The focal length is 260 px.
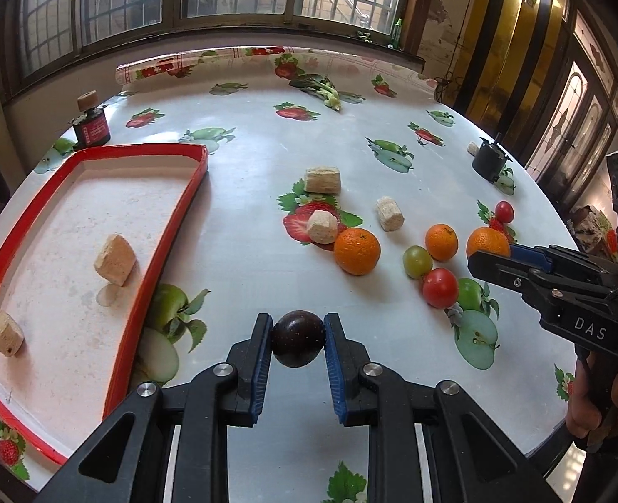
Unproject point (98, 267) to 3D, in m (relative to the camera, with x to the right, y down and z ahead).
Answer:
(-0.144, 0.011, 0.132)

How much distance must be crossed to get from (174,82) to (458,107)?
59.37 inches

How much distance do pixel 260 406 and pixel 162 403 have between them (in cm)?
3.3

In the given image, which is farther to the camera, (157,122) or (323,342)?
(157,122)

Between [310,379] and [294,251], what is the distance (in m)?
0.101

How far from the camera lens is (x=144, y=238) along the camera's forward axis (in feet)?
0.611

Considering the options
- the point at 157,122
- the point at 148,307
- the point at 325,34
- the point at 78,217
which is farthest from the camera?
the point at 325,34

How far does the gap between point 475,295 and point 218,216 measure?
0.254m

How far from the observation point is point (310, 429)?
12.6cm

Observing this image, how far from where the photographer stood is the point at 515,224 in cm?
30.8

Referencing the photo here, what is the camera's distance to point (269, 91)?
45.4cm

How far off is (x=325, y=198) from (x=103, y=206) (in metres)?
0.234

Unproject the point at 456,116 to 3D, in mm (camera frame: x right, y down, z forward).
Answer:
(407, -368, 544)

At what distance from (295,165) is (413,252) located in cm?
16.5

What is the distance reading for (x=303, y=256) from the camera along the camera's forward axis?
0.204 m

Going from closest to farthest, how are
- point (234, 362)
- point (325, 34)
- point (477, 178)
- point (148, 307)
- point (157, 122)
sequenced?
point (234, 362), point (148, 307), point (157, 122), point (477, 178), point (325, 34)

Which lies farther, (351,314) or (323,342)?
(351,314)

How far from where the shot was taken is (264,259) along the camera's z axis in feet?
0.646

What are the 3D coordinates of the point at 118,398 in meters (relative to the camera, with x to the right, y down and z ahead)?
(-0.105, 0.082, 0.095)

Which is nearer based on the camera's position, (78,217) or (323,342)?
(323,342)

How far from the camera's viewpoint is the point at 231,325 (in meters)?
0.160

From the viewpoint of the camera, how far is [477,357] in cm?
16.9

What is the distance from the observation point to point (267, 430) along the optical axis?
0.400ft
